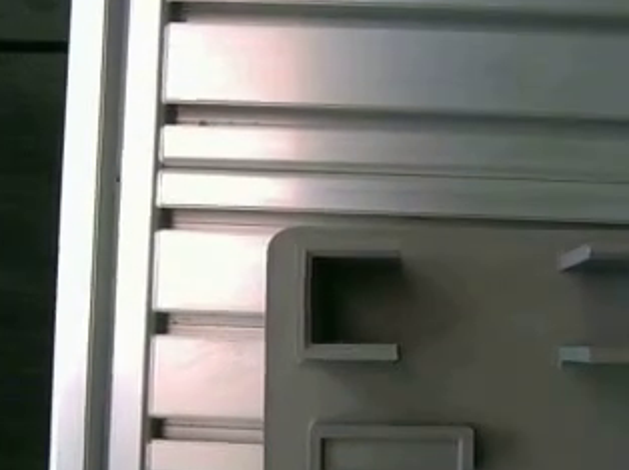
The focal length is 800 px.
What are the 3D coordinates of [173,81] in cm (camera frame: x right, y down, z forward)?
(-5.4, -5.8, 31.4)

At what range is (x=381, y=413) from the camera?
0.29 metres

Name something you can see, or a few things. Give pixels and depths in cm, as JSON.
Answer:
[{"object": "grey tray", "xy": [517, 393], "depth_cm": 28.4}]

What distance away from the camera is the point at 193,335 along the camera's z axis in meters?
0.30

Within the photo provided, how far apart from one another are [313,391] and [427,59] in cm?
13.3

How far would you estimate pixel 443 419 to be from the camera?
284mm

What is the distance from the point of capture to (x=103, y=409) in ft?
0.99

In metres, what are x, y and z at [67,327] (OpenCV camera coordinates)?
(-0.094, 0.035, 0.305)

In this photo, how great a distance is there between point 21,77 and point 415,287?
1073mm

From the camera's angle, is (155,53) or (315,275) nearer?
(315,275)

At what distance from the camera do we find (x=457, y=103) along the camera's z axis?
30.6 centimetres

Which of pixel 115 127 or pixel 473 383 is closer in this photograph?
pixel 473 383

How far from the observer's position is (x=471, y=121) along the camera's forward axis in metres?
0.31

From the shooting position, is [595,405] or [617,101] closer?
[595,405]

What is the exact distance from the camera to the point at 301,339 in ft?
0.82

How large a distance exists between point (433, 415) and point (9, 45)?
108.2 cm

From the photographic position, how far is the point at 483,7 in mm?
310

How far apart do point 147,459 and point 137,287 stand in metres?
0.07
